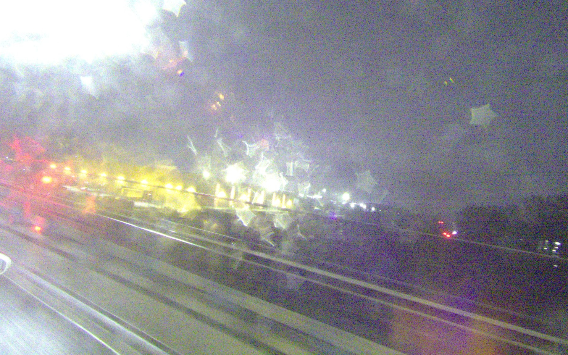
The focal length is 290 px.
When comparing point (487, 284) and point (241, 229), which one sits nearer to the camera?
point (241, 229)

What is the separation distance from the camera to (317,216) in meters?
5.63

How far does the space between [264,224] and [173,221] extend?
9.01 feet

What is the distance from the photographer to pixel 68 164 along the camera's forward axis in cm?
1063

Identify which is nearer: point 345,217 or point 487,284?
point 345,217

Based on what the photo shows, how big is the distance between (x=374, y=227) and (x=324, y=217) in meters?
0.94

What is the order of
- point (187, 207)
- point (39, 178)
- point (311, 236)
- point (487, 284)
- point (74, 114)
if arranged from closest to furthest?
point (311, 236), point (187, 207), point (39, 178), point (74, 114), point (487, 284)

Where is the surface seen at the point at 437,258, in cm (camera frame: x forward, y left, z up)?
(465, -242, -112)

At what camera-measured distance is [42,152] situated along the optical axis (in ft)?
28.3

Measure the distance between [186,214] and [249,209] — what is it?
1.92 meters

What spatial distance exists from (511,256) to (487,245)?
1.02ft

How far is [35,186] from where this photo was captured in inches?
352

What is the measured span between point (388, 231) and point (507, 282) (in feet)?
228

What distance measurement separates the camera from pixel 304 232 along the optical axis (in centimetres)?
575

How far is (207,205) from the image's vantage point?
704 cm

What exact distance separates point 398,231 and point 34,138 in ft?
33.8

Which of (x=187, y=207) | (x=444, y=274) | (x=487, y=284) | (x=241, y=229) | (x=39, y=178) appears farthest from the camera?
(x=444, y=274)

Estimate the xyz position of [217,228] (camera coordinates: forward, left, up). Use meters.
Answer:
(6.77, 1.56, -0.95)

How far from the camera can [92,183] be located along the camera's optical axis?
30.6 feet

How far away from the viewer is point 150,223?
7892 mm

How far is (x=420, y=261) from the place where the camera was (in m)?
71.3

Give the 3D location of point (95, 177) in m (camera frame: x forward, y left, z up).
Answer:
(9.15, 5.95, 0.24)

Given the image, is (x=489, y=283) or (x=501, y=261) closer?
(x=501, y=261)
